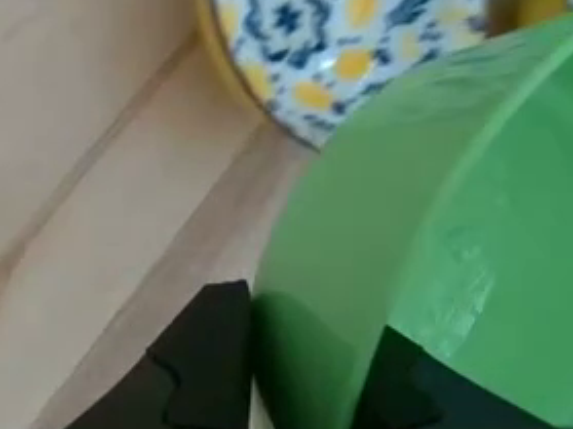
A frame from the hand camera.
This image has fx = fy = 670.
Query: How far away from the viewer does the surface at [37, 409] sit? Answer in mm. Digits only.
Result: 234
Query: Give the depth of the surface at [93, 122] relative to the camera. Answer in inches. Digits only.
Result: 9.4
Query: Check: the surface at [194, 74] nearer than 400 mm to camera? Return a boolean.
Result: true
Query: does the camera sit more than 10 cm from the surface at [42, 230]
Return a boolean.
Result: true
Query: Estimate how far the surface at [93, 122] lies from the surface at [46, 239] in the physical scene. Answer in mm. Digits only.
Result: 46
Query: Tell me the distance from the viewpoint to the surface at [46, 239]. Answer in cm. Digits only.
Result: 23.1
